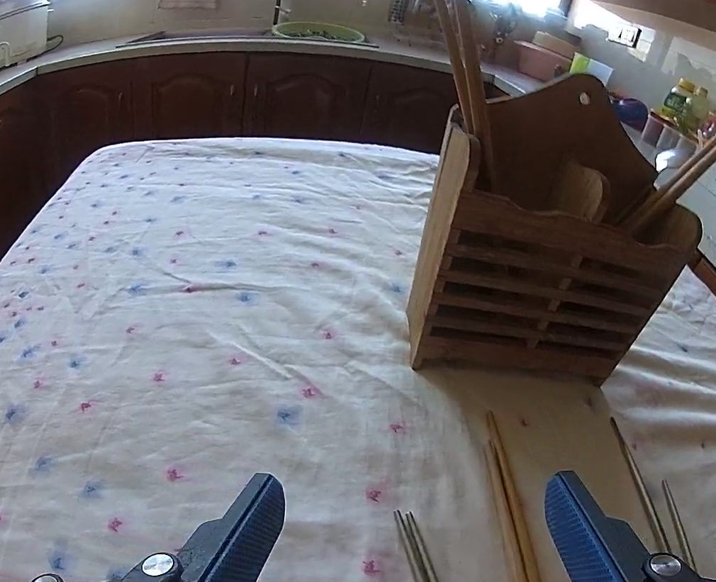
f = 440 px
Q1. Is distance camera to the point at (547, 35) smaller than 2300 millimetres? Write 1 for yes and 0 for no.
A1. 1

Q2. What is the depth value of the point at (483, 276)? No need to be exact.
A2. About 216 millimetres.

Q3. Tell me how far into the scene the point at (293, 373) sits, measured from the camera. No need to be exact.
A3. About 240 millimetres.

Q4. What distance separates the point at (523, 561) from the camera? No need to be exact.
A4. About 163 millimetres.

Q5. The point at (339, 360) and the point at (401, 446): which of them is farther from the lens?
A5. The point at (339, 360).

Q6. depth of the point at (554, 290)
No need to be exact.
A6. About 218 millimetres.

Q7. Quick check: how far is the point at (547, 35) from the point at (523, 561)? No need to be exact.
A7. About 1792 millimetres.

